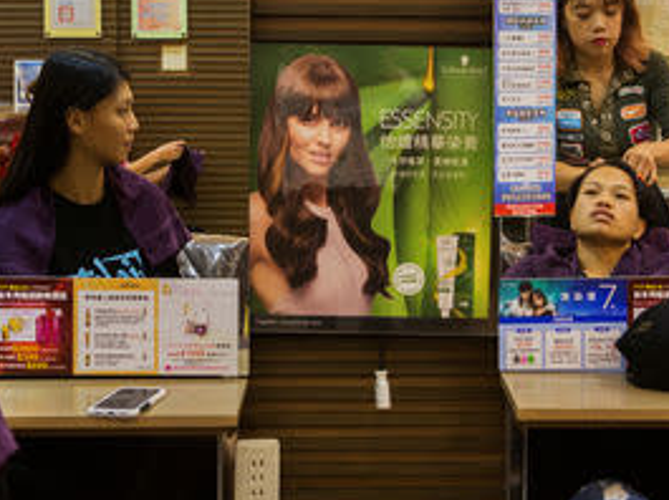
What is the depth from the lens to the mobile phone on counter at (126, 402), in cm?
248.0
